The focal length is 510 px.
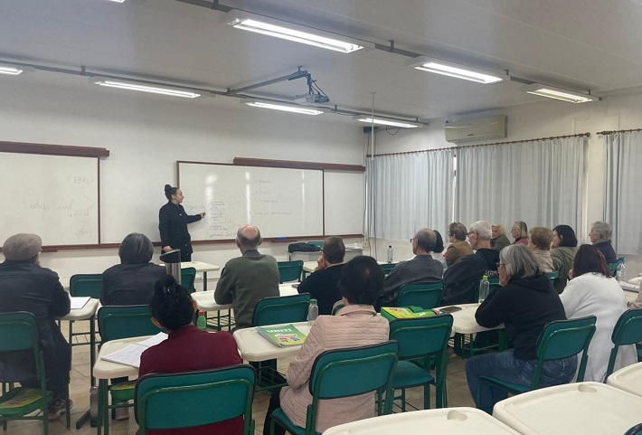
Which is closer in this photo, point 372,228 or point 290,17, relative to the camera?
point 290,17

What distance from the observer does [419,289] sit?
13.3 ft

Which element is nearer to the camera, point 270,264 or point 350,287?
point 350,287

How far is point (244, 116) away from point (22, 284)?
5620 mm

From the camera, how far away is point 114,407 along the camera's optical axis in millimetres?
2748

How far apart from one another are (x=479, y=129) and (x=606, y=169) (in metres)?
1.97

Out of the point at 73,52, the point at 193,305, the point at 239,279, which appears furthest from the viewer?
the point at 73,52

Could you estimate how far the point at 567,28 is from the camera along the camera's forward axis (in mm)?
4199

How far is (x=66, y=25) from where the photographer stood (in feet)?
14.0

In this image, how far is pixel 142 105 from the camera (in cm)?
729

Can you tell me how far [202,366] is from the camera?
6.59 ft

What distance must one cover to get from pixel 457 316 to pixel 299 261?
2590mm

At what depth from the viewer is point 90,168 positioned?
22.4 feet

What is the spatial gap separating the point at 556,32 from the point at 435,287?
2.40m

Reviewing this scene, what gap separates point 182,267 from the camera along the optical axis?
5590 millimetres

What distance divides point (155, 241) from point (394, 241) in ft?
14.6

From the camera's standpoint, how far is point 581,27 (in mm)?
4180

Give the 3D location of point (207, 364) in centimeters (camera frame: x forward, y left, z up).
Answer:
(202, 45, -59)

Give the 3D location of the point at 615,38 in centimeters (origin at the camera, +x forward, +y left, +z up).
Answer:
(449, -261, 159)

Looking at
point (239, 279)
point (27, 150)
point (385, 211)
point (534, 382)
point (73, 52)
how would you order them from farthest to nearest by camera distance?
point (385, 211)
point (27, 150)
point (73, 52)
point (239, 279)
point (534, 382)

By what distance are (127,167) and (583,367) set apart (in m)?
6.17

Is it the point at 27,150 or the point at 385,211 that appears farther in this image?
the point at 385,211

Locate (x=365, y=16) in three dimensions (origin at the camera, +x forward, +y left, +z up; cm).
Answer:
(398, -35, 158)
